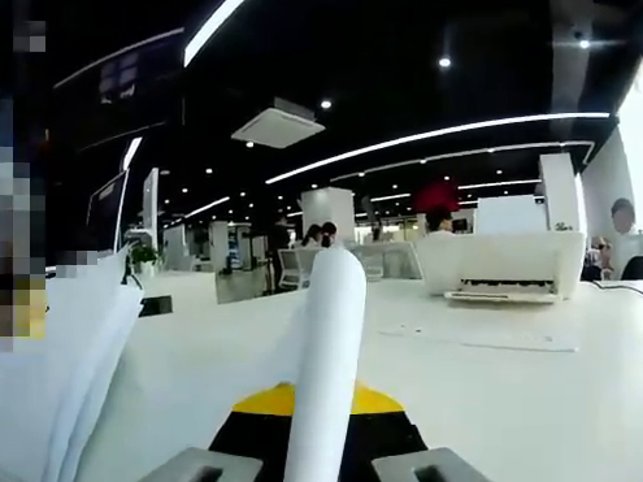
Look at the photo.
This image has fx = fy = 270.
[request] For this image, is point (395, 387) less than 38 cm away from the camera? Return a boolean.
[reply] True
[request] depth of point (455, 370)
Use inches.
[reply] 9.1 in
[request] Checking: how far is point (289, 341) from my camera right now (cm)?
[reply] 37.9 cm
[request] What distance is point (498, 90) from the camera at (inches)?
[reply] 99.3 in
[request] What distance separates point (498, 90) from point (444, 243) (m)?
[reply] 3.355 m
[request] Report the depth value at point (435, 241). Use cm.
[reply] 60.1 cm
